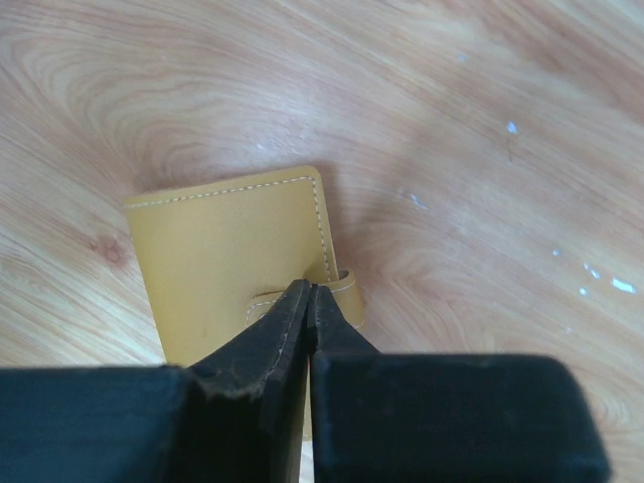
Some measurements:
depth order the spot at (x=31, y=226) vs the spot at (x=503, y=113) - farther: spot at (x=31, y=226)
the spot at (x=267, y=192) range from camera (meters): 0.150
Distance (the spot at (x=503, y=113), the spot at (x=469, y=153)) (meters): 0.017
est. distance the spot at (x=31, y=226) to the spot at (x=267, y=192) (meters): 0.110
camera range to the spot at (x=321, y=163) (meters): 0.157
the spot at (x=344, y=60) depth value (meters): 0.147
